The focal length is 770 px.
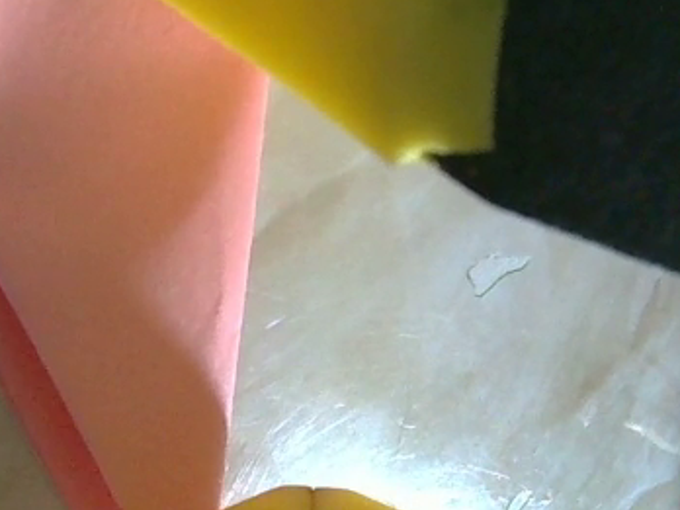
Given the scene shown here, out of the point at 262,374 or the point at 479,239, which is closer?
the point at 262,374

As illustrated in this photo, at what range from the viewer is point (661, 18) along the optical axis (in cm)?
3.3

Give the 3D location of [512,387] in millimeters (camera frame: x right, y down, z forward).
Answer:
(33, 25, 147)

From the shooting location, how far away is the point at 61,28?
0.06 m

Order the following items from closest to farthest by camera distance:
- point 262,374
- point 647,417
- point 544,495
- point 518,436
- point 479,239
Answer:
point 262,374 → point 479,239 → point 518,436 → point 544,495 → point 647,417

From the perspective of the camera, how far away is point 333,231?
0.309 feet

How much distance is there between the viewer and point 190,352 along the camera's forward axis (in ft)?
0.27

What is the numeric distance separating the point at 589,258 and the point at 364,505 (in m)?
0.08

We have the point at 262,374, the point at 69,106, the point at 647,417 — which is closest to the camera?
the point at 69,106

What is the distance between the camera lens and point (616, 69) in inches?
1.36

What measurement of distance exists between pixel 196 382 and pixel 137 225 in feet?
0.07

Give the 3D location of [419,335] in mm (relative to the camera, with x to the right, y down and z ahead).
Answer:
(12, 12, 117)

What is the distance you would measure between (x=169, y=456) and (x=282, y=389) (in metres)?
0.02

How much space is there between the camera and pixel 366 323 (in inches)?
4.19

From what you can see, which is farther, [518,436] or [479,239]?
[518,436]

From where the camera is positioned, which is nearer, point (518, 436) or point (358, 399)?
point (358, 399)

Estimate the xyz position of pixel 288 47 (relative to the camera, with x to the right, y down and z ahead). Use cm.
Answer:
(-0.3, -1.1, 4.0)

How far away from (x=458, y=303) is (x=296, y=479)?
0.04 m

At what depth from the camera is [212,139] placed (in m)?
0.07

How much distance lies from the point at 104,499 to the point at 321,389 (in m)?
0.03

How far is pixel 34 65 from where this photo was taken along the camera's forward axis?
60 mm

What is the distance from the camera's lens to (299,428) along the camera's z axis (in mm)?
105
